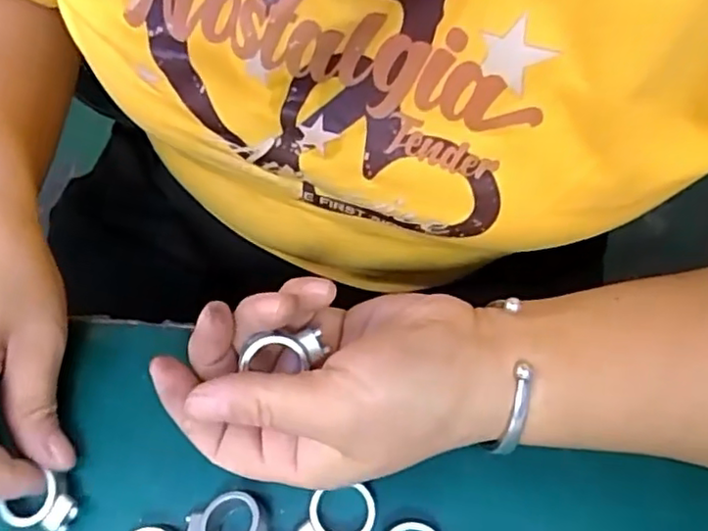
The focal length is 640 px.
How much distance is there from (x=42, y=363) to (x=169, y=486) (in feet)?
0.233

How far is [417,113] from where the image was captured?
8.87 inches

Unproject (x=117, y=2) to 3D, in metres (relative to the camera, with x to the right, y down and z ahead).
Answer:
(-0.086, -0.095, 0.232)

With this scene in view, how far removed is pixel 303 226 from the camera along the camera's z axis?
31.4 centimetres

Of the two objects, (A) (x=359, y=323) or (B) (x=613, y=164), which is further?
(A) (x=359, y=323)

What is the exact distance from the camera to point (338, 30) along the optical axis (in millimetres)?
210

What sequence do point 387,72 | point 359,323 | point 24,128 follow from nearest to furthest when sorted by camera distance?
point 387,72 → point 359,323 → point 24,128

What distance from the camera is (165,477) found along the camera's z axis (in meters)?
0.258

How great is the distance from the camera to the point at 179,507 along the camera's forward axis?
25.2 centimetres

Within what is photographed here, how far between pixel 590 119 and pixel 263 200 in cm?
15.5

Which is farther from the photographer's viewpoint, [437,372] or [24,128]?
[24,128]

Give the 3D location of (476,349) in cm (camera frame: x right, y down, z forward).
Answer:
(4.2, 2.9, 22.3)

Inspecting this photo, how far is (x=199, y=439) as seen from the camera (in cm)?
23.5

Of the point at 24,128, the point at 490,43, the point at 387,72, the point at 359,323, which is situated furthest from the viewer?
the point at 24,128

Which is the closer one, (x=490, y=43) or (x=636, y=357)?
(x=490, y=43)

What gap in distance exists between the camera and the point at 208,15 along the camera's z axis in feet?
0.754

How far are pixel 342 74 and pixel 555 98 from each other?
0.236ft

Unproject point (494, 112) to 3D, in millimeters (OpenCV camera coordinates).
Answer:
(44, -49, 210)

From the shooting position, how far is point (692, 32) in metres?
0.173

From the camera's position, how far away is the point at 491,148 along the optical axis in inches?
8.64

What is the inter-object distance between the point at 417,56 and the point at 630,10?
66 millimetres

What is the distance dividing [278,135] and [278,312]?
6.7cm

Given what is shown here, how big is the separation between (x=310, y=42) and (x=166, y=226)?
0.770 feet
